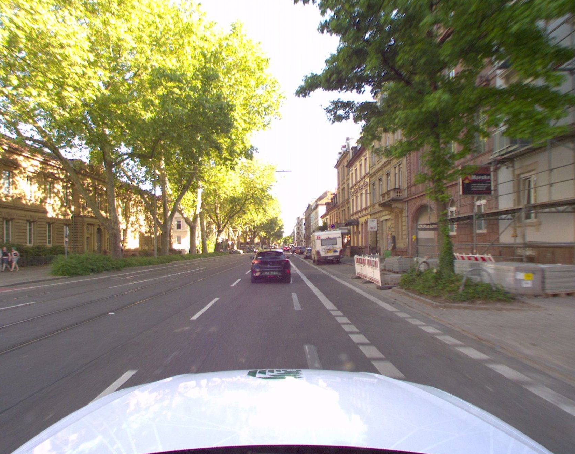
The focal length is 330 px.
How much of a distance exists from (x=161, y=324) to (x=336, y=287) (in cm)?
726

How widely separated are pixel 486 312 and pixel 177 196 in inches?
1578

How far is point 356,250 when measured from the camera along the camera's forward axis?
4031cm

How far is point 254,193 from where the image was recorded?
56.3 m

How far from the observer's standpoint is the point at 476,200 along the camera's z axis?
16562 mm

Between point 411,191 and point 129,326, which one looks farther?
point 411,191

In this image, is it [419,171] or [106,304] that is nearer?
[106,304]

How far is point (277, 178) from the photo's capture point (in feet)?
196

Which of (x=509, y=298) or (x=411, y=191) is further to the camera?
(x=411, y=191)

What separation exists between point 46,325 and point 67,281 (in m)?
11.4

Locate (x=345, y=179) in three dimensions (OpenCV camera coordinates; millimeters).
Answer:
(8440, -6926, 50284)

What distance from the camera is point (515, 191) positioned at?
1349 centimetres

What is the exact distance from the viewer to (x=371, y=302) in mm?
9249

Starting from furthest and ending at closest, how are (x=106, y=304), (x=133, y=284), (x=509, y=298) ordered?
(x=133, y=284) > (x=106, y=304) > (x=509, y=298)

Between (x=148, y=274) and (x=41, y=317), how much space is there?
39.5 feet

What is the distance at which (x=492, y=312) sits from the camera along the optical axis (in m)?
7.30

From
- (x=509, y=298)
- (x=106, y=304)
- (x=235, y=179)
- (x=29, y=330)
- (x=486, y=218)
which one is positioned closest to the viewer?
(x=29, y=330)

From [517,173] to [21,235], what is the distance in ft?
119

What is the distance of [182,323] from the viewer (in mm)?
6545

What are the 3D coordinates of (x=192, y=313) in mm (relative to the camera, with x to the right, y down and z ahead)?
(-2193, 1983, 7423)

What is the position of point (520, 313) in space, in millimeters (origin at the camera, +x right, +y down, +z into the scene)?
(4740, 1771, 6970)

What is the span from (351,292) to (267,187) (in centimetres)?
4782

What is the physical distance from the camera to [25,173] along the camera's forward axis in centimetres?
2922
